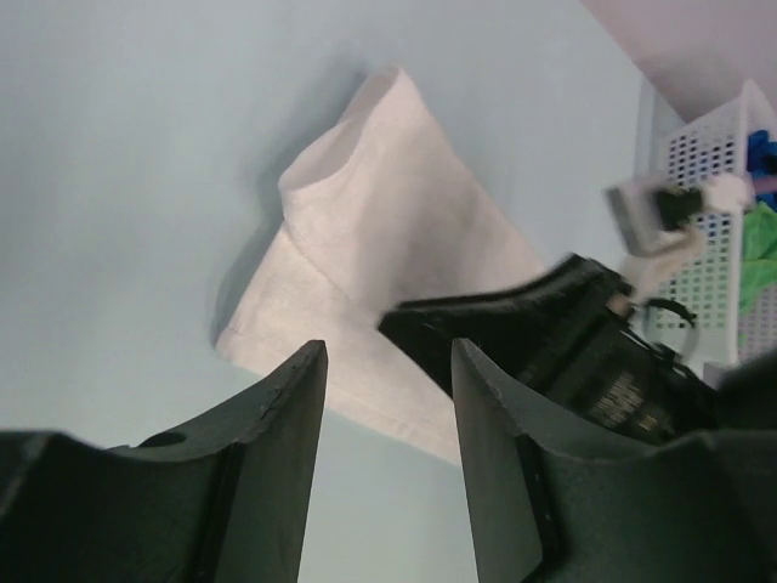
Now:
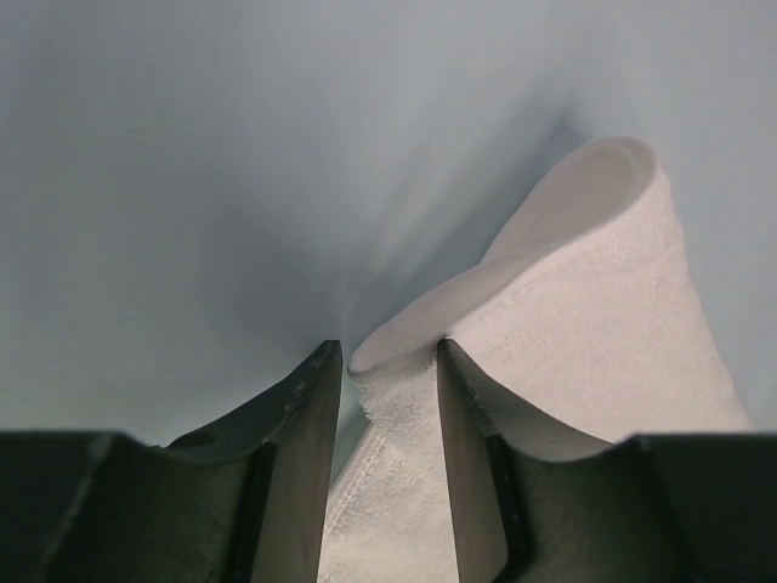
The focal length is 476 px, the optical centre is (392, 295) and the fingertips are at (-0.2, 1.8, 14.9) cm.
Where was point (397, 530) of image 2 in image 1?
[303, 305]
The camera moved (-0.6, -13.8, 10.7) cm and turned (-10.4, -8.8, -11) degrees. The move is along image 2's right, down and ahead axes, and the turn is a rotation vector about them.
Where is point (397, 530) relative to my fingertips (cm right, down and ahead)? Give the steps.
Match in image 1: (303, 305)
Lens distortion: small
With the camera's turn undone = (303, 305) rotated by (10.4, 8.8, 11) degrees = (384, 209)
Disparity in y = 209 - 530 = -321 px
Pixels from centre = 209 - 295 = -86 px
Depth = (focal length * move down - pixels from centre * move ahead) / disparity = (476 * (-13.8) - (-86) * 10.7) / (-321) = (-6568.8 - (-920.2)) / (-321) = -5648.6 / (-321) = 17.6 cm
Right of the camera = (x - centre x) * depth / focal length = (397 - 392) * 17.6 / 476 = 0.2 cm
Down from the camera = (y - centre y) * depth / focal length = (530 - 295) * 17.6 / 476 = 8.7 cm
Offset = (right, down, depth) - fingertips = (0.2, 8.7, 17.6) - (-0.2, 1.8, 14.9) = (0.4, 6.9, 2.7) cm
Would the fingertips close on that exact spot? no
